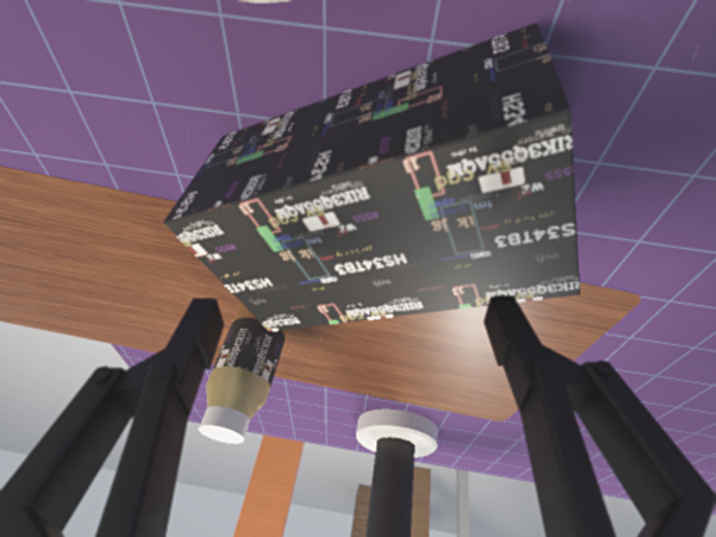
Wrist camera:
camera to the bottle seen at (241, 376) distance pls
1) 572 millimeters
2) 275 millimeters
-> 2
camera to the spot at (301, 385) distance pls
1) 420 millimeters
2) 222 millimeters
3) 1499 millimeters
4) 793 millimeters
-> 1
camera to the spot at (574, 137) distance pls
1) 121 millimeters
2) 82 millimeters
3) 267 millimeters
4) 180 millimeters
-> 4
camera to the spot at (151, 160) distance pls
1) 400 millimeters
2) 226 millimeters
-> 2
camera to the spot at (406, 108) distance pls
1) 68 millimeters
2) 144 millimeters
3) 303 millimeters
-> 2
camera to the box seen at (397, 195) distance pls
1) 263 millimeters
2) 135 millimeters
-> 2
